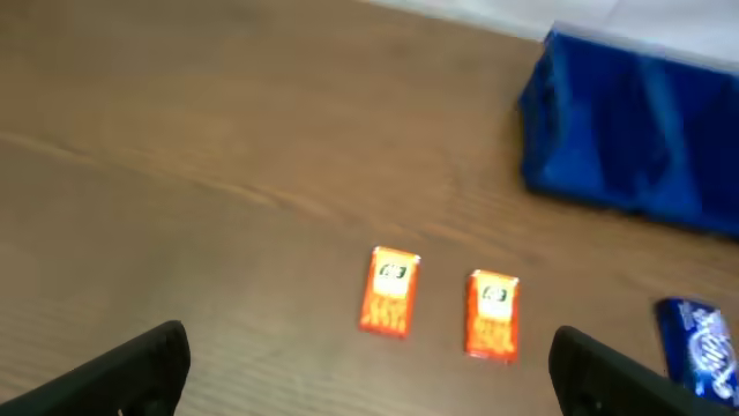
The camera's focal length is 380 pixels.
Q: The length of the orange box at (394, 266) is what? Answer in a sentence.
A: At its longest, the orange box at (394, 266) measures roughly 0.066 m.
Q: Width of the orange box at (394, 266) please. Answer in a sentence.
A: The orange box at (394, 266) measures 0.038 m across.
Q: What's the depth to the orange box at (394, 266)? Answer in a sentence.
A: The orange box at (394, 266) has a depth from the camera of 0.301 m.
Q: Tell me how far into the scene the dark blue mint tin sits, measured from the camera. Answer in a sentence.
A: The estimated depth of the dark blue mint tin from the camera is 0.280 m.
